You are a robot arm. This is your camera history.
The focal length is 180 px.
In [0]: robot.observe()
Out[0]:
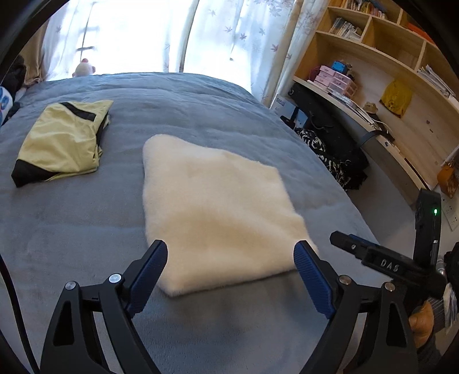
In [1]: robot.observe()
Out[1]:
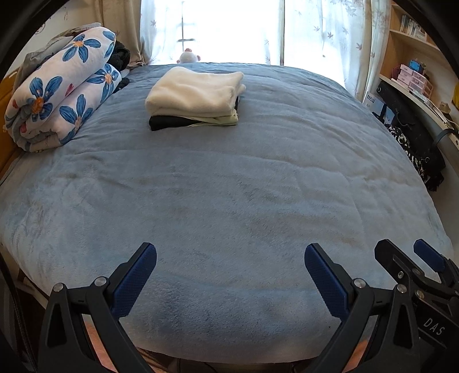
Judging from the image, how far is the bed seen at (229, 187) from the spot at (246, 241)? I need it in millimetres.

Approximately 110 millimetres.

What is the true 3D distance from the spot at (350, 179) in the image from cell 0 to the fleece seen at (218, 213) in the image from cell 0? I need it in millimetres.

1056 millimetres or so.

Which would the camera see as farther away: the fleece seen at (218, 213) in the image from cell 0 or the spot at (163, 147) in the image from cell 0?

I think the spot at (163, 147) in the image from cell 0.

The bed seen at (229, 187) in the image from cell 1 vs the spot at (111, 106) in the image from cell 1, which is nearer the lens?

Should be the bed seen at (229, 187) in the image from cell 1.

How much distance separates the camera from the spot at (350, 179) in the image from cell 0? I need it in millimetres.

The camera is 937 millimetres from the spot at (350, 179) in the image from cell 0.

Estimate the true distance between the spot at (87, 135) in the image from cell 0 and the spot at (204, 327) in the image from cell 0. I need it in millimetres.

It's about 445 millimetres.

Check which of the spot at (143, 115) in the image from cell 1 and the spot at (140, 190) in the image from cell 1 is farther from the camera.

Farther: the spot at (143, 115) in the image from cell 1

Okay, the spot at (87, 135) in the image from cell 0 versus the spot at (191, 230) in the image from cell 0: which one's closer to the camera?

It looks like the spot at (191, 230) in the image from cell 0 is nearer.

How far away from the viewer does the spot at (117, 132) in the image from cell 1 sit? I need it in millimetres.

The depth is 460 millimetres.

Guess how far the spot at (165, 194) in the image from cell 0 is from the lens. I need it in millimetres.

About 239 millimetres.

